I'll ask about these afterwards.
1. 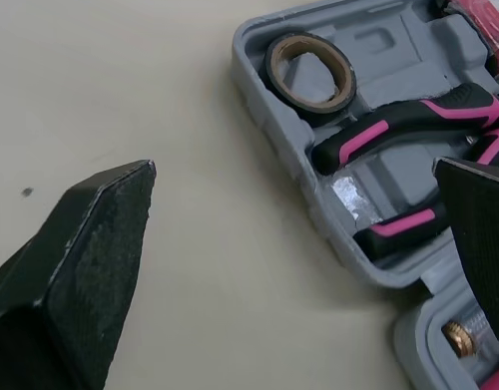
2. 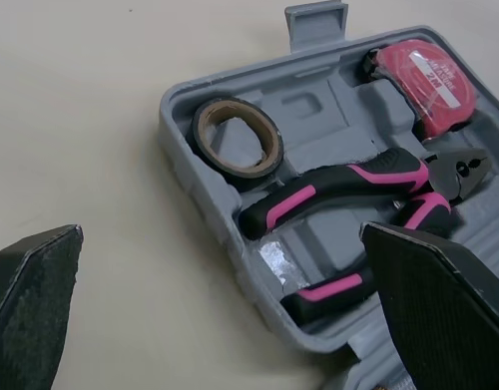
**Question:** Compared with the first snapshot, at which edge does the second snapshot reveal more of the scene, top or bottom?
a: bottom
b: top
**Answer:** b

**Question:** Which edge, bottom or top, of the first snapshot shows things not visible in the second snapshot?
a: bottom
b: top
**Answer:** a

